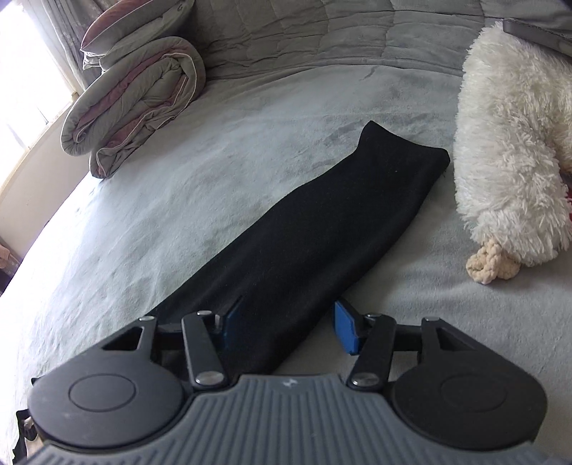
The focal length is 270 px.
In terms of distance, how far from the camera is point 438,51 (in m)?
0.224

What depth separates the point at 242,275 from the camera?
0.646 feet

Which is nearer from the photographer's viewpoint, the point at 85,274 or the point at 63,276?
the point at 85,274

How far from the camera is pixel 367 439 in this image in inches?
1.48

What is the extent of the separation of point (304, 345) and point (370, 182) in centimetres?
13.0

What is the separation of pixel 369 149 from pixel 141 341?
0.712 ft

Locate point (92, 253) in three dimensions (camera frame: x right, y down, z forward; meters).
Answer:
(-0.342, 0.027, 0.374)

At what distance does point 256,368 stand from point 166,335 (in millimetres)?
76

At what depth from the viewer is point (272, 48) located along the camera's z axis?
48.3cm

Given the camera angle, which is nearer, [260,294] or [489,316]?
[489,316]

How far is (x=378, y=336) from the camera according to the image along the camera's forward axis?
78 millimetres

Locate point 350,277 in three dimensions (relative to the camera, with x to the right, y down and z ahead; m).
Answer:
(0.038, 0.024, 0.159)

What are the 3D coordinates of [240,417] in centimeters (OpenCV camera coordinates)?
(-1.0, 3.6, 4.4)

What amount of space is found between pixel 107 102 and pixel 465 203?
872 mm

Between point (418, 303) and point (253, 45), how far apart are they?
669mm

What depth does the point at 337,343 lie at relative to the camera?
0.143 metres

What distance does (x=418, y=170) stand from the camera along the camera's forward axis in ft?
0.586

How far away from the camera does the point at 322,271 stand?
0.559ft

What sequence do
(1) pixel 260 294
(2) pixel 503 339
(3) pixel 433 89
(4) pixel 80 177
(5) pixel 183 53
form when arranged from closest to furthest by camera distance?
(2) pixel 503 339, (1) pixel 260 294, (3) pixel 433 89, (5) pixel 183 53, (4) pixel 80 177

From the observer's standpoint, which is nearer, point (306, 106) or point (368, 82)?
point (368, 82)

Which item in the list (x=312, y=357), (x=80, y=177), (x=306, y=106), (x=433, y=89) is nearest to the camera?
(x=312, y=357)

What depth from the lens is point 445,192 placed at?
16.8cm

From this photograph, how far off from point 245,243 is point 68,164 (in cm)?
238.4
